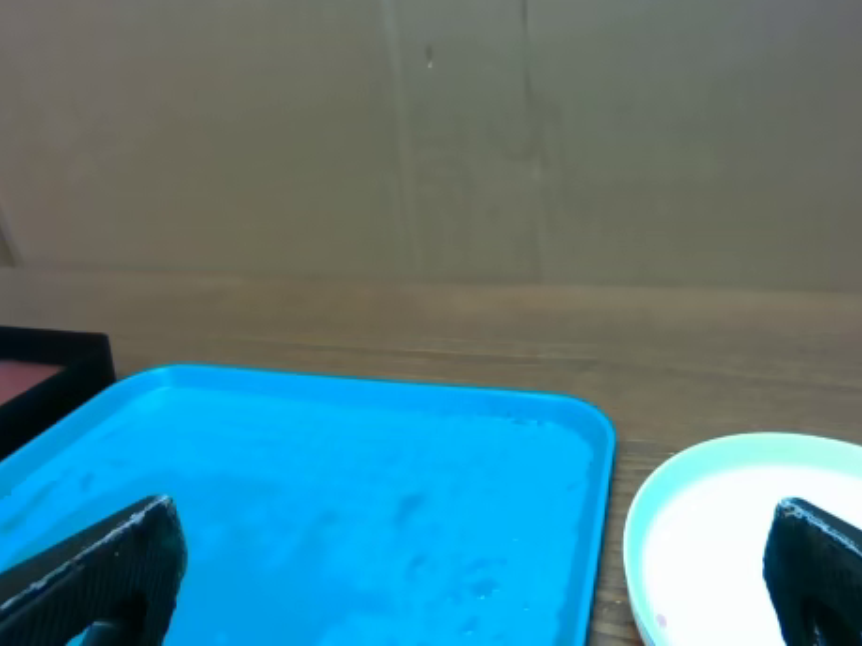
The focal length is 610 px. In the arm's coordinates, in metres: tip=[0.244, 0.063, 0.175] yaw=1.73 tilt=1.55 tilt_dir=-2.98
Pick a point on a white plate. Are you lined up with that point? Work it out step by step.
White plate: at (703, 545)
Where the gripper would land if it went straight down: below the image
Gap right in the image ≈ 0.099 m
Gap up in the image ≈ 0.155 m
Image right, in the arm's axes = (cos(yaw), sin(yaw)) = (cos(1.73), sin(1.73)) = (-0.159, 0.987)
Image up, in the arm's axes = (-sin(yaw), cos(yaw)) = (-0.987, -0.159)
Move = gap right × image right + gap up × image up = 0.099 × (-0.159, 0.987) + 0.155 × (-0.987, -0.159) = (-0.169, 0.073) m
Goal = tip + move = (0.244, 0.063) + (-0.169, 0.073) = (0.075, 0.136) m
Distance to move = √((-0.169)² + 0.073²) = 0.184 m
Lined up (within 0.02 m)? 0.184 ≥ 0.02, so no
